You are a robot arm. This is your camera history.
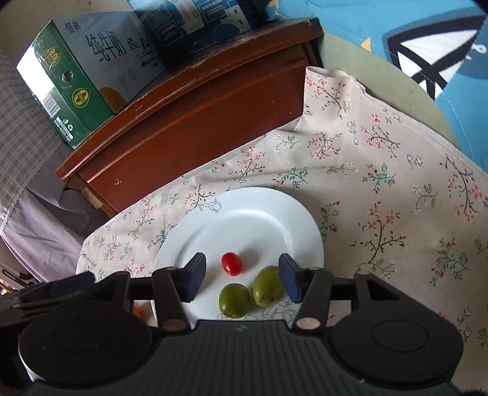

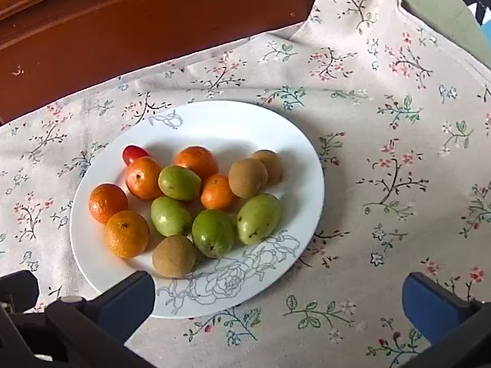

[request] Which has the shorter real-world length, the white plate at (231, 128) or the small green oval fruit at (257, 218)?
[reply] The small green oval fruit.
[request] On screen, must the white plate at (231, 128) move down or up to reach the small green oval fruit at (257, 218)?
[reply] Down.
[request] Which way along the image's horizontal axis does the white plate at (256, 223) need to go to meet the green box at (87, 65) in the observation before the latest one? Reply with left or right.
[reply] Left.
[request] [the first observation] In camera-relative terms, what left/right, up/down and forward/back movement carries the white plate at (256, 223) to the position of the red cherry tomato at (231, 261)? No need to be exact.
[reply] 3 cm left, then 4 cm down, then 3 cm back.
